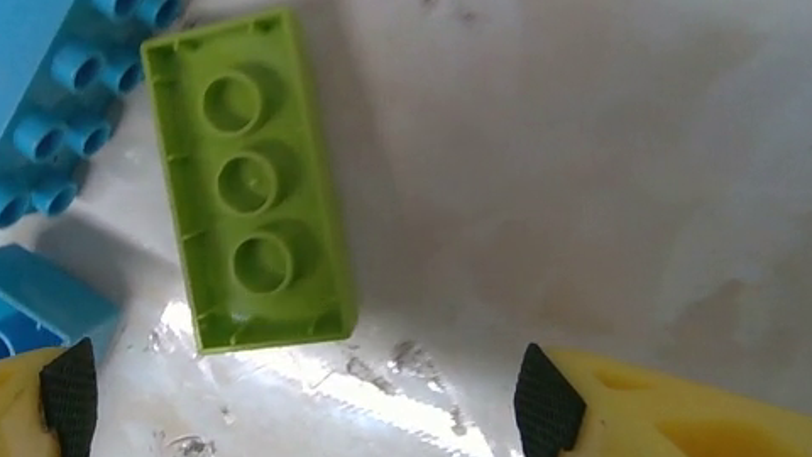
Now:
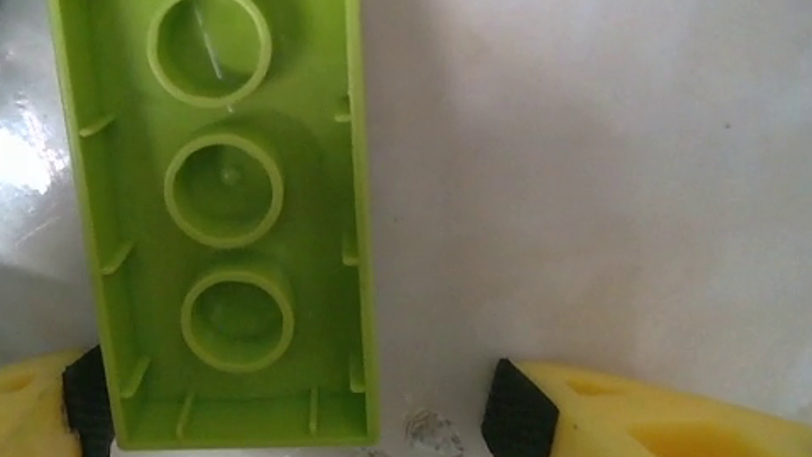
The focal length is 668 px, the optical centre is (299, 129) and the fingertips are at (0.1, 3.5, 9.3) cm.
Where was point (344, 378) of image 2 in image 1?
[332, 304]
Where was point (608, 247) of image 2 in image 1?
[501, 209]
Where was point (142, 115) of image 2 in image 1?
[201, 150]
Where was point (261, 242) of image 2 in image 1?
[269, 214]
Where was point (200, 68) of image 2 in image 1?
[228, 119]
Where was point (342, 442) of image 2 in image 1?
[327, 338]
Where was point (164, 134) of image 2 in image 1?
[214, 159]
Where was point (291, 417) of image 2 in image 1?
[298, 327]
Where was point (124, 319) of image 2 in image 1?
[198, 269]
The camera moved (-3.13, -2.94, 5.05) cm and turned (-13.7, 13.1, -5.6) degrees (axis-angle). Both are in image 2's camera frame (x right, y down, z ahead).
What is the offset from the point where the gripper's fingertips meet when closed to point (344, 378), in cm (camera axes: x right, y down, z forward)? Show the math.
Same point in image 1: (332, 304)
Lens distortion: small
Without the rotation = (332, 304) rotated by (13.7, -13.1, 5.6) degrees = (170, 136)
Shift in y = 136 − 378 = -242 px
Pixels from centre = 136 − 129 = 7 px
Depth = (focal length × move down − pixels from centre × move ahead) / shift = (668 × (-2.94) − 7 × 5.05) / (-242) = (-1963.92 − 35.35) / (-242) = -1999.27 / (-242) = 8.3 cm
Right of the camera = (x − centre x) × depth / focal length = (344 − 299) × 8.3 / 668 = 0.6 cm
Down from the camera = (y − centre y) × depth / focal length = (378 − 129) × 8.3 / 668 = 3.1 cm
From the fingertips = (right, down, depth) − fingertips = (0.6, 3.1, 8.3) − (0.1, 3.5, 9.3) = (0.5, -0.4, -1.0) cm
Would the fingertips close on that exact spot? yes
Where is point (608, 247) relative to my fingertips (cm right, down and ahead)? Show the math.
Same point in image 1: (501, 209)
Lens distortion: small
Without the rotation = (501, 209) rotated by (13.7, -13.1, 5.6) degrees = (341, 59)
Shift in x = 341 − 608 = -267 px
Pixels from centre = 341 − 299 = 42 px
Depth = (focal length × move right − pixels from centre × move ahead) / shift = (668 × (-3.13) − 42 × 5.05) / (-267) = (-2090.84 − 212.1) / (-267) = -2302.94 / (-267) = 8.6 cm
Right of the camera = (x − centre x) × depth / focal length = (608 − 299) × 8.6 / 668 = 4.0 cm
Down from the camera = (y − centre y) × depth / focal length = (247 − 129) × 8.6 / 668 = 1.5 cm
From the fingertips = (right, down, depth) − fingertips = (4.0, 1.5, 8.6) − (0.1, 3.5, 9.3) = (3.9, -2.0, -0.7) cm
Would the fingertips close on that exact spot? no
